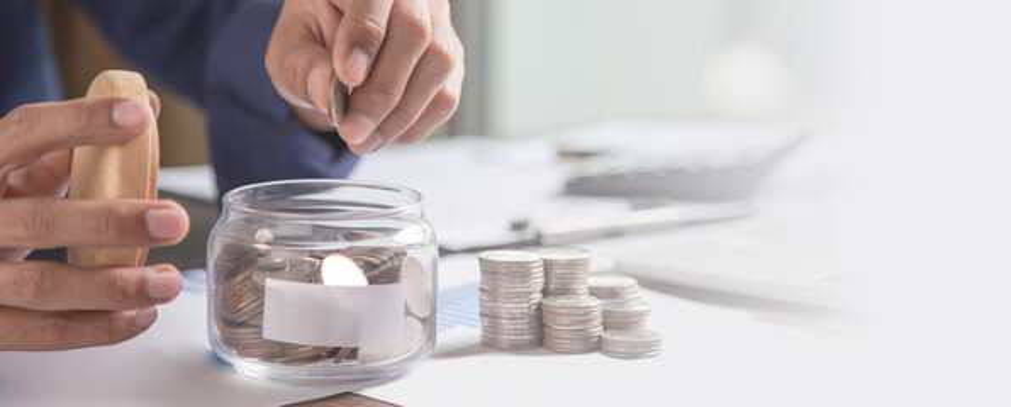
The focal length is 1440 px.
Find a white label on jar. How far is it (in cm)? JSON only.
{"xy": [333, 314], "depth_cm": 52.9}
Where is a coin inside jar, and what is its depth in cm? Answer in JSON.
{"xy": [416, 289], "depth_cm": 55.3}
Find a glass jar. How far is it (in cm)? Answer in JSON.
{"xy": [321, 282], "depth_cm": 53.0}
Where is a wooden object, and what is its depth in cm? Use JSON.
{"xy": [116, 170], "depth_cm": 53.5}
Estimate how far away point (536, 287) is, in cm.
60.3
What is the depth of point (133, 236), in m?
0.53
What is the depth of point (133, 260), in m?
0.56
